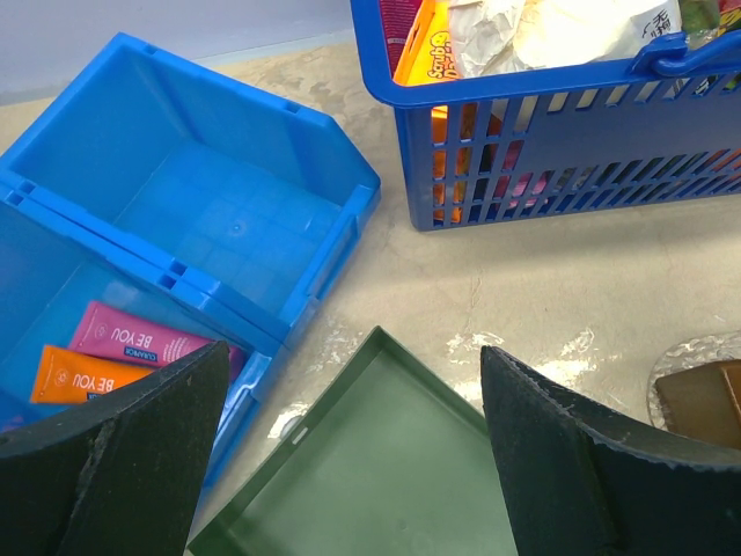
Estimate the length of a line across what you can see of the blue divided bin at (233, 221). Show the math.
Physical span ≈ 25.1 cm
Edge pixels: (68, 88), (343, 263)
Apparent span = sqrt((343 - 68)^2 + (263 - 88)^2) = 326 px
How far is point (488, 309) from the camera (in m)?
0.38
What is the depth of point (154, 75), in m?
0.38
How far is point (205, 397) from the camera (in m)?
0.13
